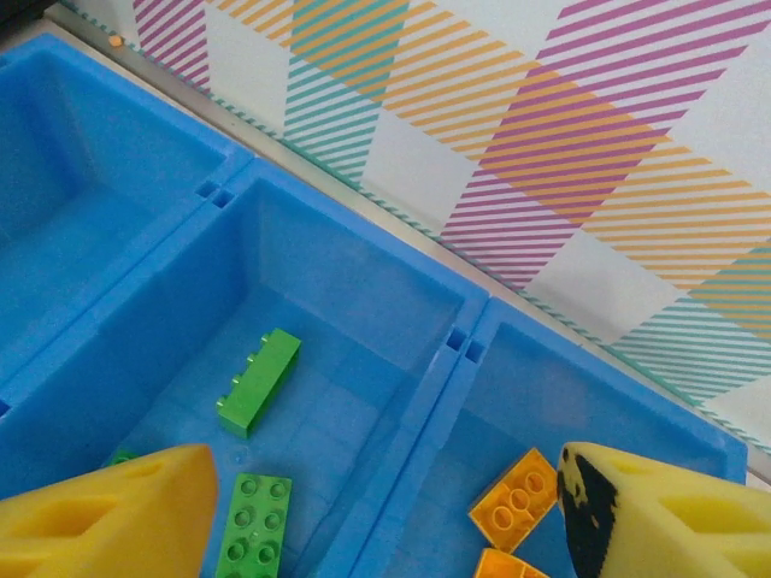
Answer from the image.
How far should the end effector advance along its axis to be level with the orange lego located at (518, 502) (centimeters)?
13.8 centimeters

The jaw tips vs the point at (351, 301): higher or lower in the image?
lower

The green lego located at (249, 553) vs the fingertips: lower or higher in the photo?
lower

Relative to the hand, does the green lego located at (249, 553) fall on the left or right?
left

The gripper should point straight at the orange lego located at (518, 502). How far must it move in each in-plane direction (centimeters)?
right: 8.4 centimeters and down: 17.6 centimeters

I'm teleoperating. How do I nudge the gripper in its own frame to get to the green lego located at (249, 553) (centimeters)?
left: 7.1 centimeters, down: 16.2 centimeters and forward: 9.4 centimeters

